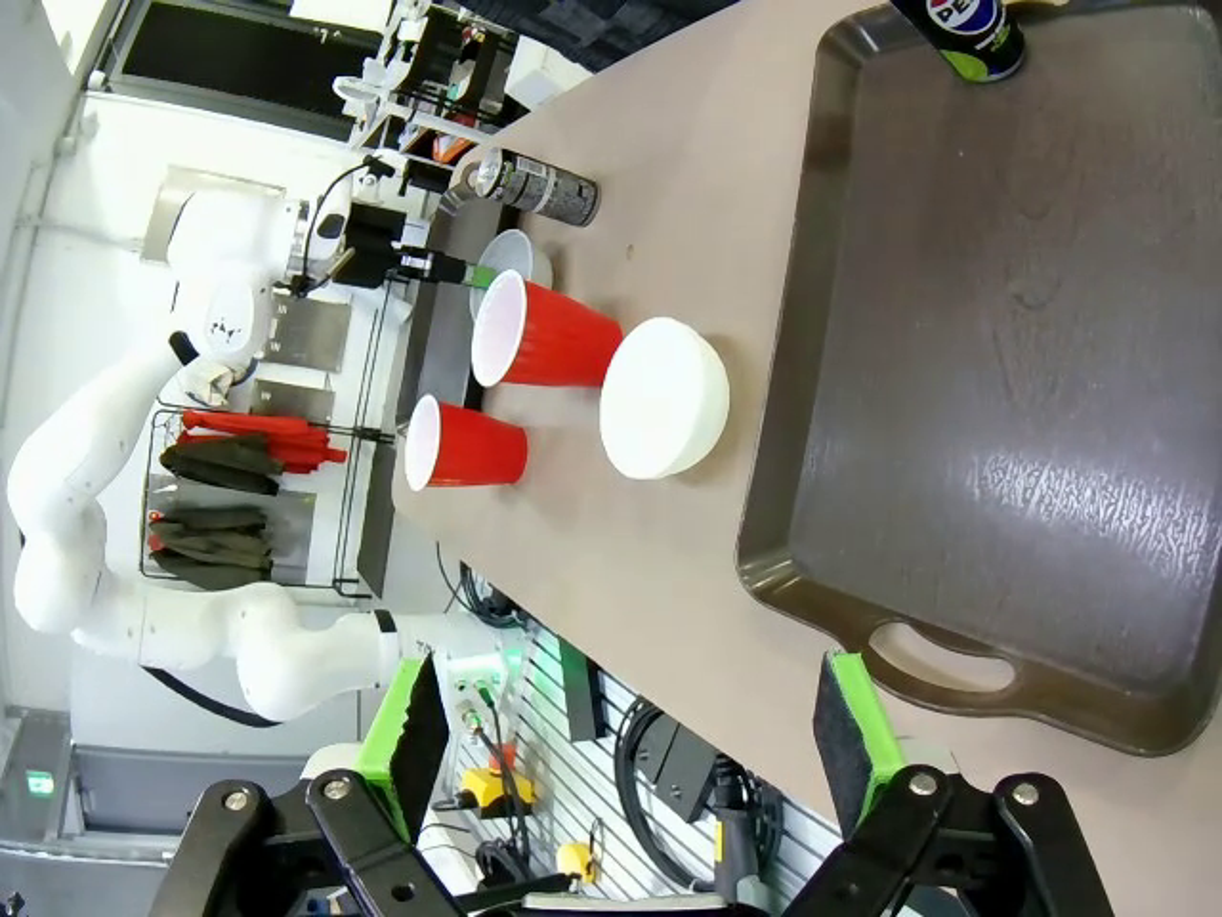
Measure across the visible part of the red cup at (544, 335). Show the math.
Real size ≈ 8.0 cm
Edge pixels: (523, 383), (563, 294)
Apparent size = √((563 − 523)² + (383 − 294)²) = 98 px
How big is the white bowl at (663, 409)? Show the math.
Real size ≈ 10.9 cm
Edge pixels: (664, 318), (664, 476)
Apparent size = 476 − 318 = 158 px
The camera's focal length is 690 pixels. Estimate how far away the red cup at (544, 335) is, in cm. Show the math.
Depth = focal length × real size / apparent size = 690 × 8.0 / 98 = 56.3 cm
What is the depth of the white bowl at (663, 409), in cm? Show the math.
Depth = focal length × real size / apparent size = 690 × 10.9 / 158 = 47.6 cm
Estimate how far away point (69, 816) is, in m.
2.943
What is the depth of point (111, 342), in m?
2.920
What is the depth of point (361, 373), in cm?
398.6
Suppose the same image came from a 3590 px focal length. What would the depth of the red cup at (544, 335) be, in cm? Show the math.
Depth = focal length × real size / apparent size = 3590 × 8.0 / 98 = 293.1 cm
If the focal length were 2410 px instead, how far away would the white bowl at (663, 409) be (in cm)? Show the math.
Depth = focal length × real size / apparent size = 2410 × 10.9 / 158 = 166.3 cm
